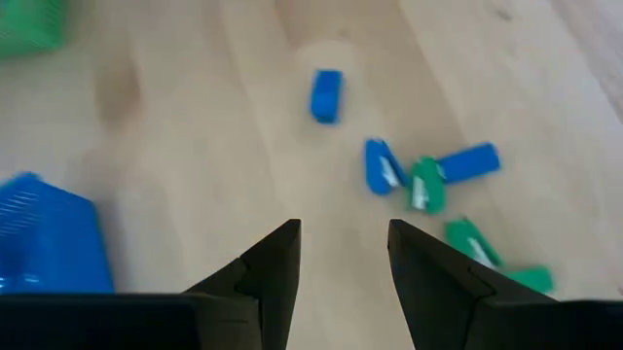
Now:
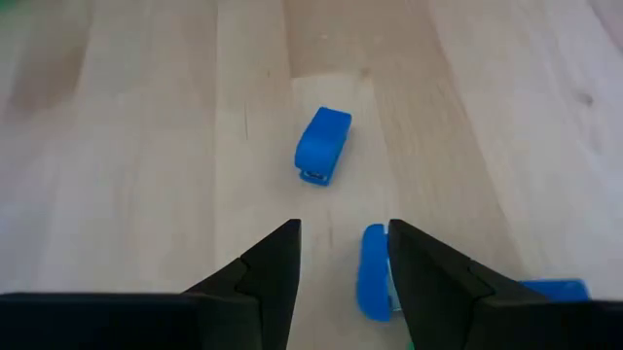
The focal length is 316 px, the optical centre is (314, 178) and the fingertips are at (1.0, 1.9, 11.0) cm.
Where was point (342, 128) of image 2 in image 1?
[337, 83]
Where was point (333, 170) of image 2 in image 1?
[336, 113]
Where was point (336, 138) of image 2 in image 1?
[334, 91]
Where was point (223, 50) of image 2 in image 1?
[234, 40]
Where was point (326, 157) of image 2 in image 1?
[330, 105]
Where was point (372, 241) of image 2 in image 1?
[371, 152]
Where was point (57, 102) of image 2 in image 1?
[133, 107]
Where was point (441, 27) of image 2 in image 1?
out of view
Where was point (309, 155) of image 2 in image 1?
[319, 106]
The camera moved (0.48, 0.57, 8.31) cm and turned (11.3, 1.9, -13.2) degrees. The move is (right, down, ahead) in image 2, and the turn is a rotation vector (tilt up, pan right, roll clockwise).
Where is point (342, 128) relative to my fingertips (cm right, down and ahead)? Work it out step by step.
Same point in image 1: (337, 83)
Lens distortion: small
Without the rotation = (337, 83) rotated by (-11.3, -1.9, 13.2) degrees = (339, 154)
Shift in y = 154 - 128 = 26 px
Pixels from centre = 154 - 178 = -24 px
Depth = (focal length * move down - pixels from centre * move ahead) / shift = (316 * 0.57 - (-24) * 8.31) / 26 = (180.12 - (-199.44)) / 26 = 379.56 / 26 = 14.6 cm
Right of the camera = (x - centre x) * depth / focal length = (342 - 314) * 14.6 / 316 = 1.3 cm
Down from the camera = (y - centre y) * depth / focal length = (128 - 178) * 14.6 / 316 = -2.3 cm
From the fingertips = (right, down, depth) - fingertips = (1.3, -2.3, 14.6) - (1.0, 1.9, 11.0) = (0.3, -4.2, 3.6) cm
If I closed now, would that point be between the fingertips? no
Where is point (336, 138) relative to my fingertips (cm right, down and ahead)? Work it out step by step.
Same point in image 1: (334, 91)
Lens distortion: small
Without the rotation = (334, 91) rotated by (-11.3, -1.9, 13.2) degrees = (335, 160)
Shift in y = 160 - 138 = 22 px
Pixels from centre = 160 - 178 = -18 px
Depth = (focal length * move down - pixels from centre * move ahead) / shift = (316 * 0.57 - (-18) * 8.31) / 22 = (180.12 - (-149.58)) / 22 = 329.7 / 22 = 15.0 cm
Right of the camera = (x - centre x) * depth / focal length = (336 - 314) * 15.0 / 316 = 1.0 cm
Down from the camera = (y - centre y) * depth / focal length = (138 - 178) * 15.0 / 316 = -1.9 cm
From the fingertips = (right, down, depth) - fingertips = (1.0, -1.9, 15.0) - (1.0, 1.9, 11.0) = (0.0, -3.8, 4.0) cm
If I closed now, would that point be between the fingertips? no
